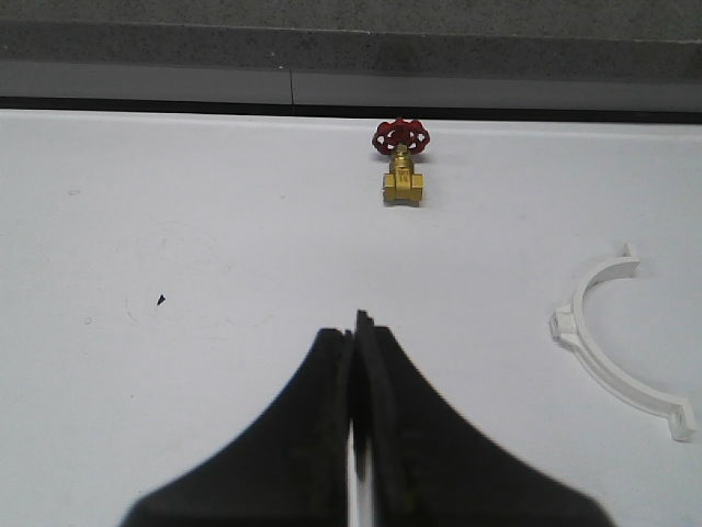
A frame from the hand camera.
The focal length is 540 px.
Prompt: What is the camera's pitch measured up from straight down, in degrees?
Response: approx. 38 deg

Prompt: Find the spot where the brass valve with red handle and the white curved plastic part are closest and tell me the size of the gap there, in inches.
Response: approx. 5.6 inches

